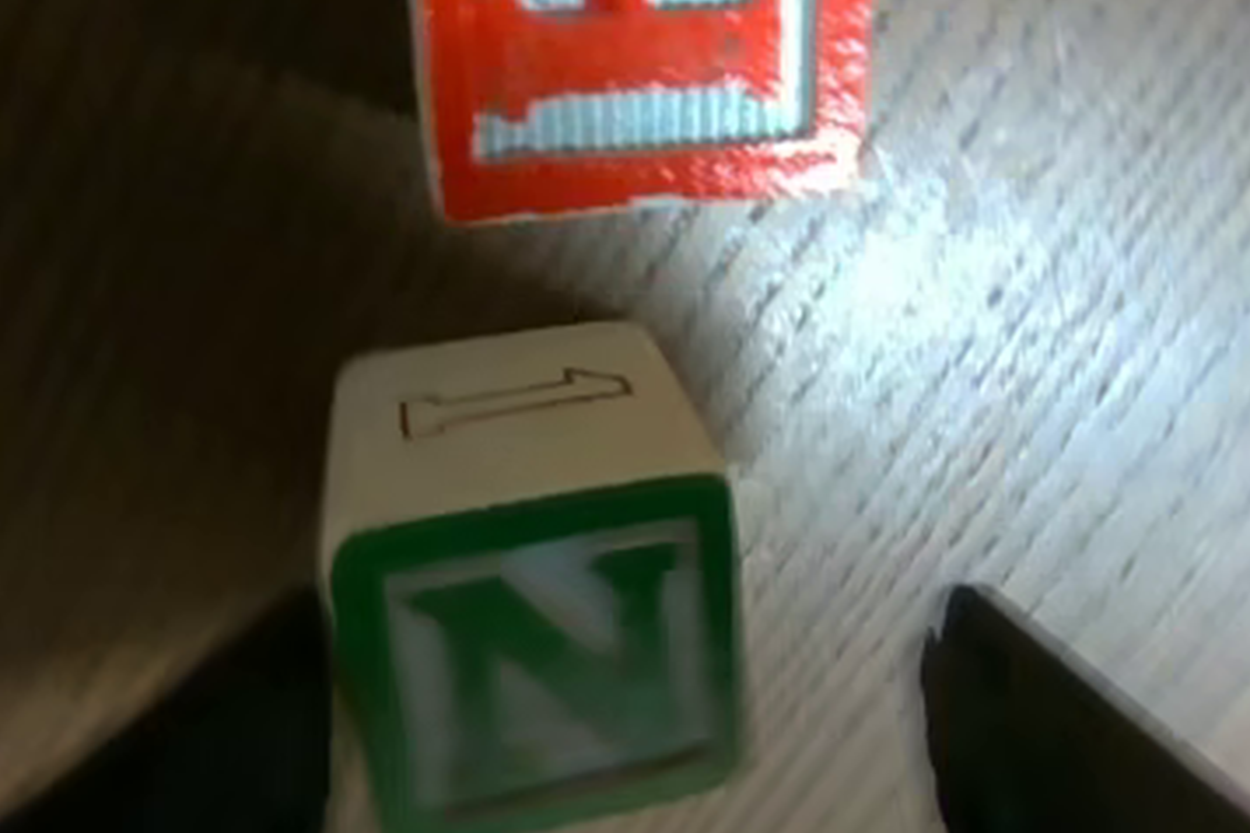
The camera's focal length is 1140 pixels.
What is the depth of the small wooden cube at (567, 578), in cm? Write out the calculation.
Actual span: about 2.9 cm
Opposite edges: (334, 612), (732, 555)
Span in pixels = sqrt((732 - 334)^2 + (612 - 555)^2) = 402 px
Distance = focal length * actual span / span in pixels = 1140 * 2.9 / 402 = 8.2 cm
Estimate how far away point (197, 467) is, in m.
0.105
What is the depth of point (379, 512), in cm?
7.9
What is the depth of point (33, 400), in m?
0.100
